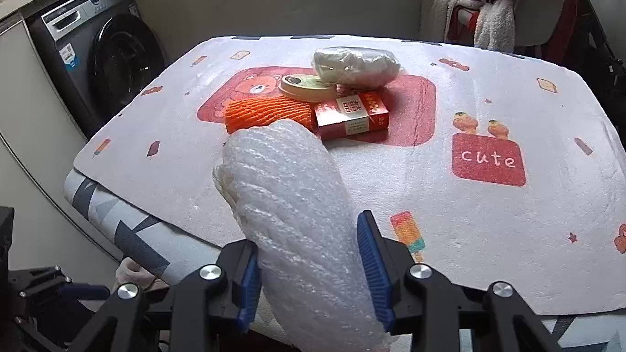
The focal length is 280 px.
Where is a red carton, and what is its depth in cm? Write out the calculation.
Location: (363, 112)
Edge pixels: (317, 122), (386, 108)
Apparent span = sqrt((386 - 317)^2 + (122 - 108)^2) = 70 px
Real span: about 8.8 cm
Distance from the camera = focal length * real span / apparent span = 280 * 8.8 / 70 = 35.2 cm
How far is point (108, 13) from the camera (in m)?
0.770
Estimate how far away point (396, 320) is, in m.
0.061
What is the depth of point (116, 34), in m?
0.818
